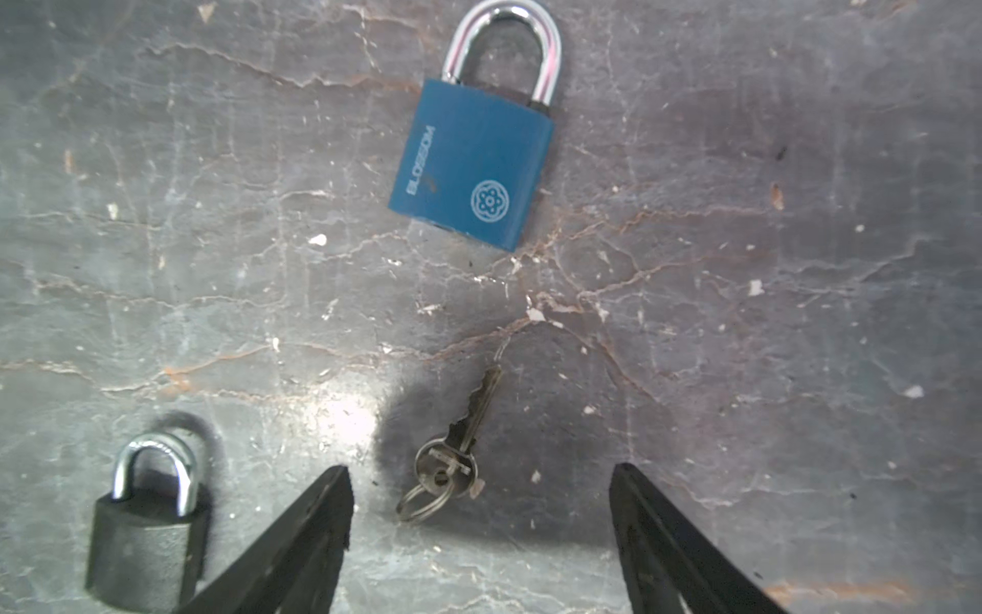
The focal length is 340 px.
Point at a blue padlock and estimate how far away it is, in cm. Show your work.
Position in the image: (471, 170)
Edges: (421, 95), (552, 134)
Apparent size = √((552 − 421)² + (134 − 95)²) = 137 px
Physical size ≈ 3.7 cm
Distance = focal length × physical size ÷ apparent size = 340 × 3.7 ÷ 137 = 9.2 cm
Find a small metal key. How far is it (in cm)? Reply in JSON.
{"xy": [471, 420], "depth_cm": 10.8}
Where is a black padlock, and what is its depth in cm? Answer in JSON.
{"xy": [143, 543], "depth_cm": 10.6}
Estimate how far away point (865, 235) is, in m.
0.098
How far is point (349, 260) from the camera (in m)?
0.109
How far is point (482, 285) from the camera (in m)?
0.106
